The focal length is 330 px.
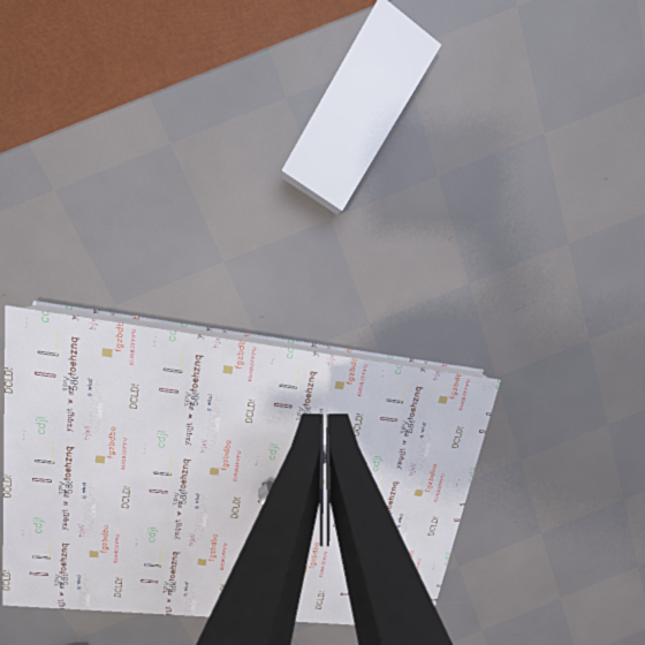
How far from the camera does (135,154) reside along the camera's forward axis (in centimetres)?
14.7

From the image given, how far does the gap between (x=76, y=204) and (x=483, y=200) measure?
0.618 feet

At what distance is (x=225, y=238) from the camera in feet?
0.51

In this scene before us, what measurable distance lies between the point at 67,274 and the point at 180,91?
0.10m

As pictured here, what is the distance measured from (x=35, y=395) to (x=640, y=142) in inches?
12.13

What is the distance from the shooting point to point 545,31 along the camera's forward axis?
0.494 feet

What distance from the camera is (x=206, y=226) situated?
0.15m

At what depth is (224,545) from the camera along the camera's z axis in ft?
0.56

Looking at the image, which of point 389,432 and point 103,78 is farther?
point 103,78

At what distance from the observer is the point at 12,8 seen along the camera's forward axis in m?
0.73

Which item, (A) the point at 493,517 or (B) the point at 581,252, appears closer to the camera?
(B) the point at 581,252

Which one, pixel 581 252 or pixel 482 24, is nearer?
pixel 482 24

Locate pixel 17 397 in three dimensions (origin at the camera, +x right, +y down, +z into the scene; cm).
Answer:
(-13.4, 3.3, 14.7)

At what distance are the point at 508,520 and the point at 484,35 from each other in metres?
0.26

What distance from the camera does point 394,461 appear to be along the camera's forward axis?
0.553ft

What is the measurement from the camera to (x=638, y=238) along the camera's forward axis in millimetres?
174

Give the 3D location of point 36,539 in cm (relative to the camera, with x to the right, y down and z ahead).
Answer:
(-13.8, 10.4, 16.1)
